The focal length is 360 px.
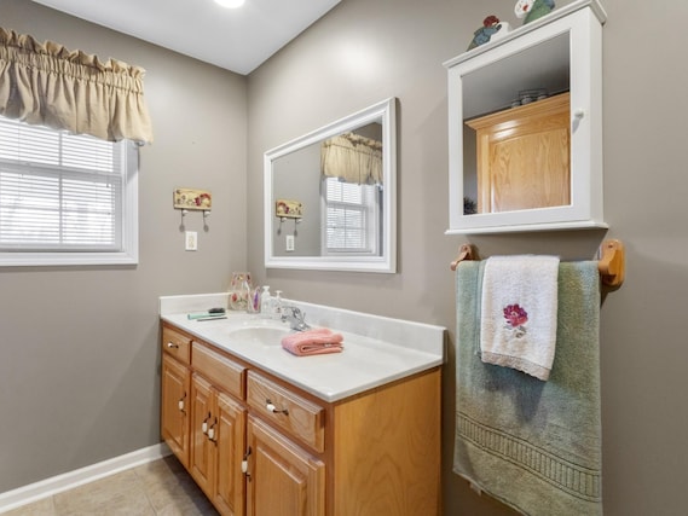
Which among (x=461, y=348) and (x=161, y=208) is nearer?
(x=461, y=348)

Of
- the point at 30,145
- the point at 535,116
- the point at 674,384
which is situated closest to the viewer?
the point at 674,384

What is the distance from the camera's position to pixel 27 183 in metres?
1.78

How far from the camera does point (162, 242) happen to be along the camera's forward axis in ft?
7.14

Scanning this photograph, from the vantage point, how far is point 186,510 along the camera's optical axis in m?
1.73

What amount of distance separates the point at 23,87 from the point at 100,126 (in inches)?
13.0

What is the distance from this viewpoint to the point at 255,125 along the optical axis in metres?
2.46

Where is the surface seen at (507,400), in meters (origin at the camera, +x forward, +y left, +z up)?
(1.11, -0.49, -0.43)

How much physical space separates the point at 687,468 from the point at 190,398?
185 centimetres

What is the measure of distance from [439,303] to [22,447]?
219 cm

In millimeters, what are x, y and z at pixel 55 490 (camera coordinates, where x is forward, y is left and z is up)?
(1841, 1536, -1231)

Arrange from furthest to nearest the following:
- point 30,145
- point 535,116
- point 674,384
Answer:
point 30,145
point 535,116
point 674,384

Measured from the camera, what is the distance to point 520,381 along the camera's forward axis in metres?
1.08

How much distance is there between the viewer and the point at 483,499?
1.26 meters

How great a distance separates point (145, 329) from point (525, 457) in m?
2.03

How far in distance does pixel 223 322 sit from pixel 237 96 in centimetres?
159

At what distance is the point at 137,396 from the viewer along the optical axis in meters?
2.11

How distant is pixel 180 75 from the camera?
2.25 metres

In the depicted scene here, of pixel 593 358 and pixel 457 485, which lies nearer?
pixel 593 358

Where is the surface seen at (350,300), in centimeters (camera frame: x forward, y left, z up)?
(178, -3, -21)

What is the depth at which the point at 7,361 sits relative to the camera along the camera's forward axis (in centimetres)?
173

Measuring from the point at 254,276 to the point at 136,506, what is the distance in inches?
54.9

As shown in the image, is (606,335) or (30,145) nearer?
(606,335)
